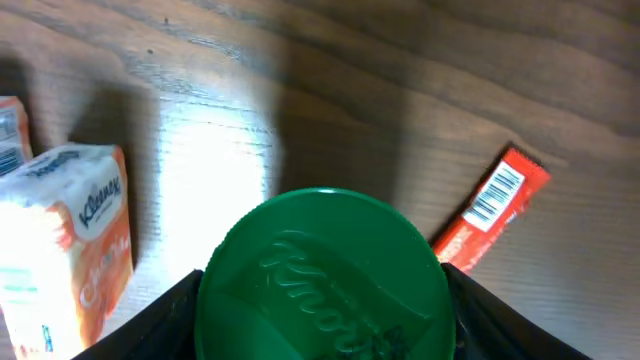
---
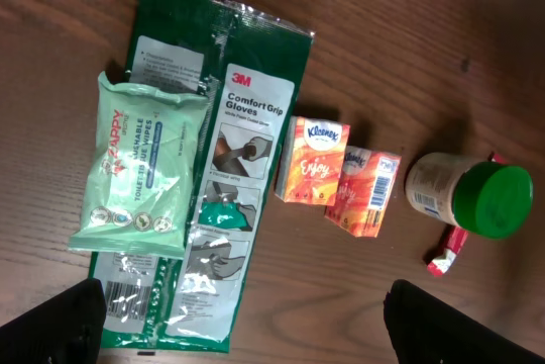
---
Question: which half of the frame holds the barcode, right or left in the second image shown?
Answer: left

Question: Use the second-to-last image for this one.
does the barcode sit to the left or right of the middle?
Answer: right

